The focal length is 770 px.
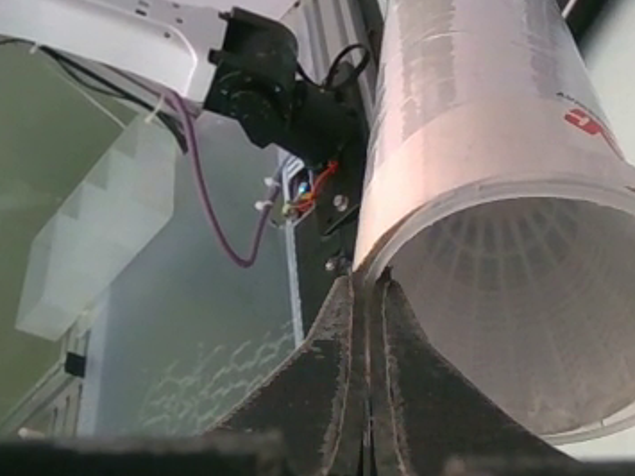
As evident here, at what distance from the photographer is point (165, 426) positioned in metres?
0.744

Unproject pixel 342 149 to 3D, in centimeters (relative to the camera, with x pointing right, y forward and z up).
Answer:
(2.3, 68.8, 7.9)

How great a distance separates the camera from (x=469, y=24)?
0.657 feet

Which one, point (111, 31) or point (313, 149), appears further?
point (313, 149)

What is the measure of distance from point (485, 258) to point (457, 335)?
20 millimetres

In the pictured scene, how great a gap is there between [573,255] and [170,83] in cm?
49.7

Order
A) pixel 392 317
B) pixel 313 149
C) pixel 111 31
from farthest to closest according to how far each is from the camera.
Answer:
pixel 313 149
pixel 111 31
pixel 392 317

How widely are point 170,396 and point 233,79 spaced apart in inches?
12.69

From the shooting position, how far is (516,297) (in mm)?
174

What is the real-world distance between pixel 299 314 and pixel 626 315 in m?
0.494

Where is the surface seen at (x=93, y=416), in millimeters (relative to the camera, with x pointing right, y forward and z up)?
(-247, 885, -197)

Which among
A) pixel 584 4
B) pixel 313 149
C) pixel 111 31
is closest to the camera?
pixel 584 4

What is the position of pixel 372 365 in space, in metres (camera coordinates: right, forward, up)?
(0.008, 0.103, -0.017)

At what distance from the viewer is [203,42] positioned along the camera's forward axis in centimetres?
60.6

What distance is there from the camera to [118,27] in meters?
0.586

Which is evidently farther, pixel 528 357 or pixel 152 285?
pixel 152 285

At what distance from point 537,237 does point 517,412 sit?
0.040m

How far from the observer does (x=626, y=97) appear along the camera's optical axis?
47.2 centimetres

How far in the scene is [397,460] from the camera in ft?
0.233

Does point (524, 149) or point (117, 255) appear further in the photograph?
point (117, 255)

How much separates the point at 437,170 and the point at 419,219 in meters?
0.012

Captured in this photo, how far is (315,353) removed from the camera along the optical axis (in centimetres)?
10.6

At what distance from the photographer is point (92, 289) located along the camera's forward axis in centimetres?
103.1
